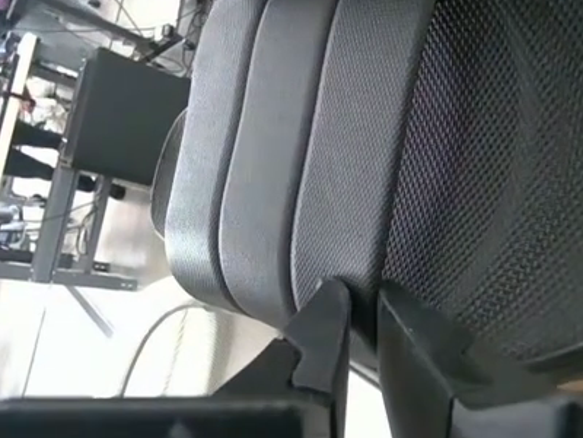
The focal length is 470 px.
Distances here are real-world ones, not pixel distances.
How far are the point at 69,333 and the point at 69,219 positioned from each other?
4.008ft

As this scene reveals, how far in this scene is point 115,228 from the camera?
323.3 cm

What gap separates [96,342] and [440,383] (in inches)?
133.25

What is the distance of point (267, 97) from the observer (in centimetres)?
12.1

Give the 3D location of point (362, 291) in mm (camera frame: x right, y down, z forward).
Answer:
(15, 15, 99)

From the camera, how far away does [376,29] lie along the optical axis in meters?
0.103

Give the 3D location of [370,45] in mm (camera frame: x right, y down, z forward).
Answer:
(18, -38, 103)

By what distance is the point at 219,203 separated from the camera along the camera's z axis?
0.130 m

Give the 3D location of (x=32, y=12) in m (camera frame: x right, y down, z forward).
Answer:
(-1.460, -1.168, 2.722)

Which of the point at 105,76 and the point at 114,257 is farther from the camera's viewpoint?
the point at 114,257

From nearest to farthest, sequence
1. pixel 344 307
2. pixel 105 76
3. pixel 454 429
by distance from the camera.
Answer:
pixel 454 429 < pixel 344 307 < pixel 105 76

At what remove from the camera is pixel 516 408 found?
1.86 inches

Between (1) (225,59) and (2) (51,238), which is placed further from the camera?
(2) (51,238)

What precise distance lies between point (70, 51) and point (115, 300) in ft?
4.847

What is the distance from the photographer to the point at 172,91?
8.330ft

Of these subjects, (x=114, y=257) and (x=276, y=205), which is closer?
(x=276, y=205)

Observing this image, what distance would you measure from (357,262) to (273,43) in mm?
61

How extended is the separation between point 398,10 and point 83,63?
8.365ft

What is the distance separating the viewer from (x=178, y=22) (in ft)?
9.335

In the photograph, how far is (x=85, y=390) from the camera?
122.36 inches

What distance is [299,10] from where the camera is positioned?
116 millimetres

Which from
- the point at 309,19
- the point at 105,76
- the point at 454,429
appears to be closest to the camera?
the point at 454,429

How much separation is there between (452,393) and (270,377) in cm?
2.4
